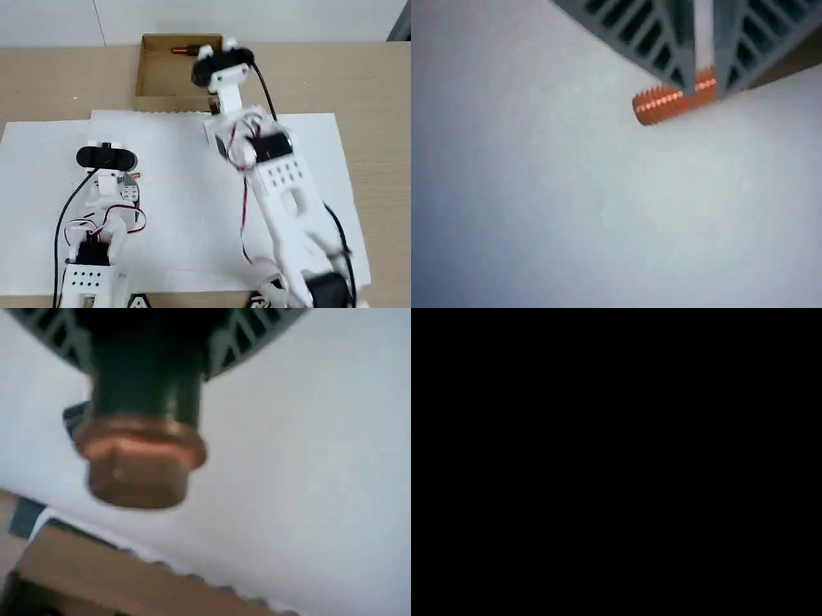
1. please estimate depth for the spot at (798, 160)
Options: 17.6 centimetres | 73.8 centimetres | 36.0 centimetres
17.6 centimetres
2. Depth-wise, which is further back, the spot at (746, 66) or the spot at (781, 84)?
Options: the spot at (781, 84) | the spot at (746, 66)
the spot at (781, 84)
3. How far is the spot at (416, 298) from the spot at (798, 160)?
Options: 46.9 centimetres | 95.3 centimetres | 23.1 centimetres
23.1 centimetres
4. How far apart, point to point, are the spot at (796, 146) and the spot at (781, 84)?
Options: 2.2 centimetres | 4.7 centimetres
4.7 centimetres
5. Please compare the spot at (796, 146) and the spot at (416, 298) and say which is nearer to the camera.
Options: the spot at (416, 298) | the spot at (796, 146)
the spot at (416, 298)
